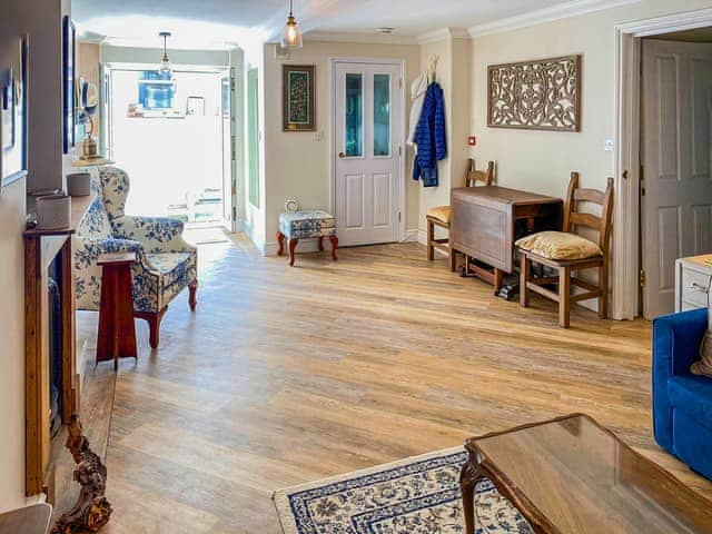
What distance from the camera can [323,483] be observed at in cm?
250

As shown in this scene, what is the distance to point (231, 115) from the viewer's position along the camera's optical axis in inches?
311

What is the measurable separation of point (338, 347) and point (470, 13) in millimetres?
3152

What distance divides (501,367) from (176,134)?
7.10 m

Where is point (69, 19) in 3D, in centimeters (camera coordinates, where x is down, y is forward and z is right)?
(-113, 296, -131)

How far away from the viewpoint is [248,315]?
15.6 feet

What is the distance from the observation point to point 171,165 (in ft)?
31.2

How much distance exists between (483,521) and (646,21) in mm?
3467

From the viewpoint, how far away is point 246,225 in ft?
26.7

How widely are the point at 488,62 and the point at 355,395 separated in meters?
4.00

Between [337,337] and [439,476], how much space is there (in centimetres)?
184

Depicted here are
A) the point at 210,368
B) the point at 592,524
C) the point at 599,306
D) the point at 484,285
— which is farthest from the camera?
the point at 484,285

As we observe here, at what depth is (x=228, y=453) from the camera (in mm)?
2754

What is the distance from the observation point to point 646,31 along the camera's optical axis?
4250 mm

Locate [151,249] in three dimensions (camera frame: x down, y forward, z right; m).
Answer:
(-0.13, 4.82, -1.52)

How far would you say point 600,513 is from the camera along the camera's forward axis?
164 centimetres

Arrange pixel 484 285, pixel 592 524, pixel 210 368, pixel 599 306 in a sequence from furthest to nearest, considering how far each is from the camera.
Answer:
1. pixel 484 285
2. pixel 599 306
3. pixel 210 368
4. pixel 592 524

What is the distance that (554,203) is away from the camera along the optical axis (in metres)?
5.12

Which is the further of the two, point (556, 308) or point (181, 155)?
point (181, 155)

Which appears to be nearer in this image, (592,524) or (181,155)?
(592,524)

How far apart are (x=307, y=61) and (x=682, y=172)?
378cm

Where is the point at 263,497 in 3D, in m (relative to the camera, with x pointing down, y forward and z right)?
(0.86, 2.42, -0.35)
